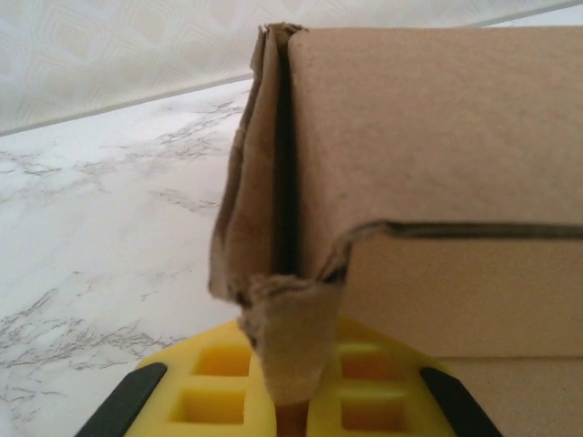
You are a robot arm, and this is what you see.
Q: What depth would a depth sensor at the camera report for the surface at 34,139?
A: 30.5 cm
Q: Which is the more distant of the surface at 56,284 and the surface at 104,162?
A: The surface at 104,162
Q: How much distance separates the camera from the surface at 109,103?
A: 33.5 cm
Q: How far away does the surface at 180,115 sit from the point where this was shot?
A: 31.1 cm
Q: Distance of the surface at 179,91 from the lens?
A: 34.1 cm
